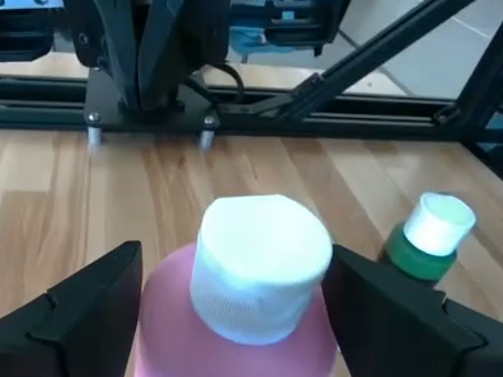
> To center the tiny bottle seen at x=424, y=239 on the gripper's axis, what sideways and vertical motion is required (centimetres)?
right: 10.6 centimetres, down: 3.6 centimetres
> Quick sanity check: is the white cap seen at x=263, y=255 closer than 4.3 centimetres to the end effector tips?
yes
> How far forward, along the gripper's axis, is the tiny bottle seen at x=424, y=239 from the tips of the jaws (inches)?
3.7 inches
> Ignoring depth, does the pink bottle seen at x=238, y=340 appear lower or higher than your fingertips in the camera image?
lower
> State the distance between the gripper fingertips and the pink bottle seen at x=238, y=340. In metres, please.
0.025 metres
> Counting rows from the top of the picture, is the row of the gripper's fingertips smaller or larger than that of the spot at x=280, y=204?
larger
